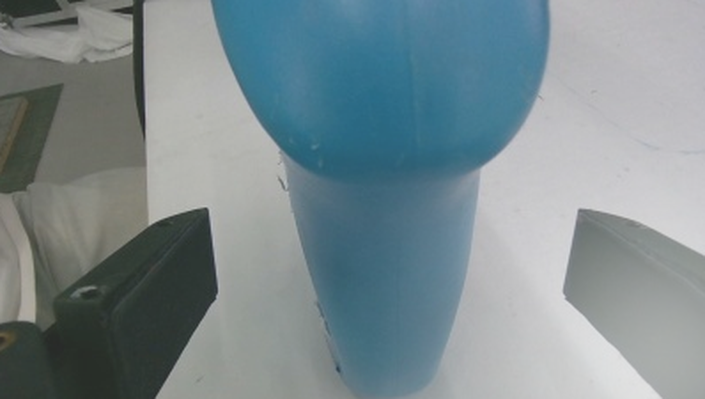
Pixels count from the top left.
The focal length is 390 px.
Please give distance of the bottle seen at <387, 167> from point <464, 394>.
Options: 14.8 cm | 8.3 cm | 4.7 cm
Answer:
14.8 cm
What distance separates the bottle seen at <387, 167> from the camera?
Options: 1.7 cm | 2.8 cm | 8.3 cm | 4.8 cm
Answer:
4.8 cm
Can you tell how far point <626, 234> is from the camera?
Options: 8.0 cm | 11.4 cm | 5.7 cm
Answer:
8.0 cm
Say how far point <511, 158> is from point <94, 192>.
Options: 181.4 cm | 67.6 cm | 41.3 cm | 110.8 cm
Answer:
41.3 cm
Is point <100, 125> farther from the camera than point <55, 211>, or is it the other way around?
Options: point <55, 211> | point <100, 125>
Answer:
point <100, 125>
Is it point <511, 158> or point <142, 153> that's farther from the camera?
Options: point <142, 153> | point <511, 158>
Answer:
point <142, 153>
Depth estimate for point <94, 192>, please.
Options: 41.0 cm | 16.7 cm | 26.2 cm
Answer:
41.0 cm
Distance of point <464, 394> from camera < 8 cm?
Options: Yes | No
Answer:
No
